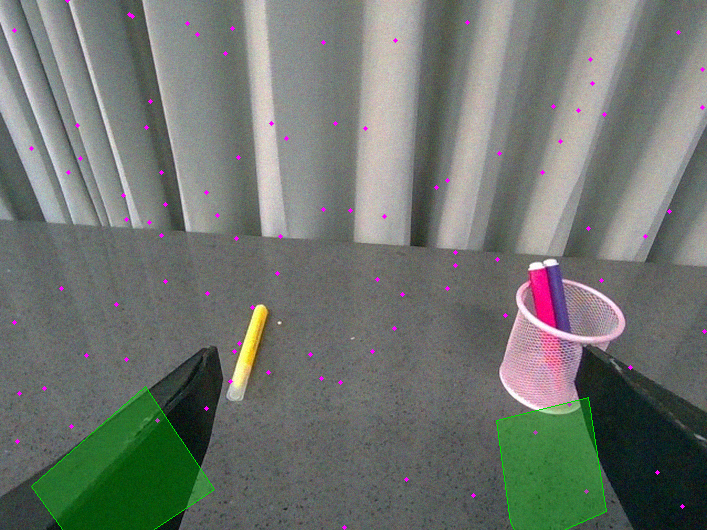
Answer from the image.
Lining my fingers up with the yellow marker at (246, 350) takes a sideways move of 0.117 m left.
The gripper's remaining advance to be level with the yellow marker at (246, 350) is 0.271 m.
